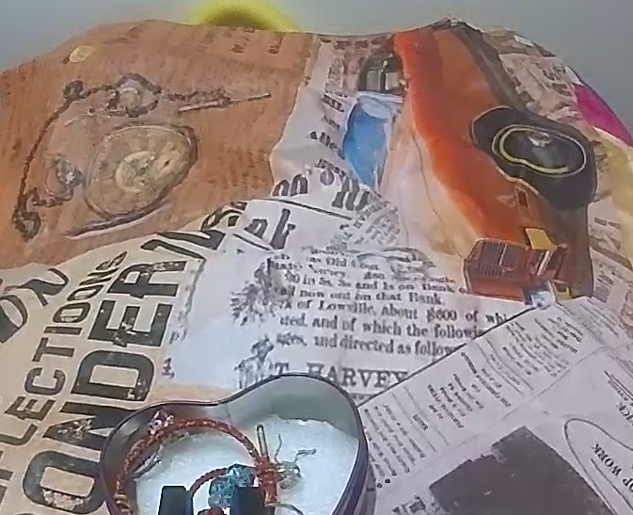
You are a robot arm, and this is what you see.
**Question:** How long would a straight line from the point at (527,201) to the point at (339,492) be?
(1) 44 cm (2) 20 cm (3) 30 cm
**Answer:** (1)

**Question:** Given 50 cm, is the point at (284,430) nearer the camera than that?
(1) Yes (2) No
**Answer:** (1)

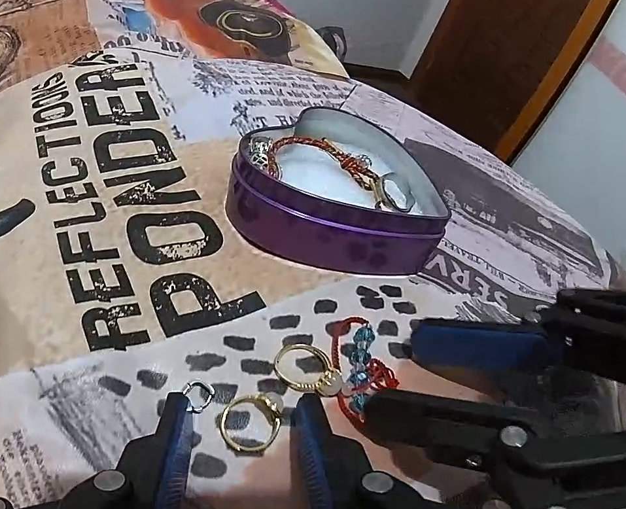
**Question:** How long would a straight line from the point at (195,349) to the point at (405,1) be?
(1) 114 cm (2) 213 cm (3) 32 cm (4) 61 cm
**Answer:** (2)

**Question:** Given 400 cm, is the point at (405,1) nearer the camera than that?
(1) Yes (2) No
**Answer:** (1)

